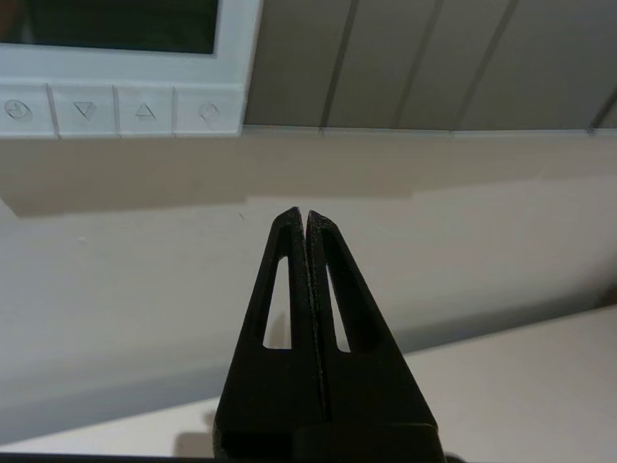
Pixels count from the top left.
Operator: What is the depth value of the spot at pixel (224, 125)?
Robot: 0.133 m or so.
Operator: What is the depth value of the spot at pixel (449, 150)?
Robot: 0.207 m or so.
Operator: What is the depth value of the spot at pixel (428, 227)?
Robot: 0.245 m or so.
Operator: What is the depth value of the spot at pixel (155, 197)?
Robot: 0.160 m or so.
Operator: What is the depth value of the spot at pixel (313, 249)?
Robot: 0.114 m or so.
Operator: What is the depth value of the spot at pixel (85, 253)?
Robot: 0.165 m or so.
